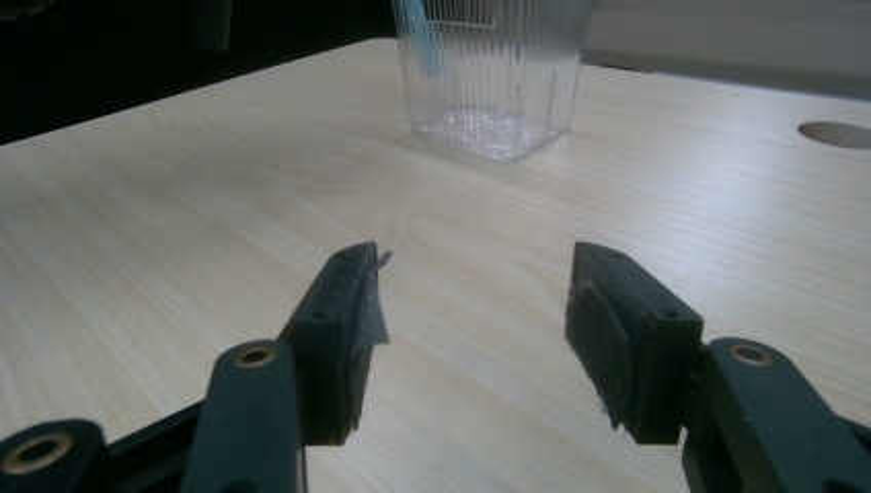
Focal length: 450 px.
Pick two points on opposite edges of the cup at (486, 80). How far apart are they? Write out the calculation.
Actual span ≈ 12.5 cm
Opposite edges: (403, 80), (578, 80)
Span in the image = 578 - 403 = 175 px
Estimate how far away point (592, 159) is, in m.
0.300
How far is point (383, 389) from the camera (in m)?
0.167
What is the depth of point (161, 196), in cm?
29.6
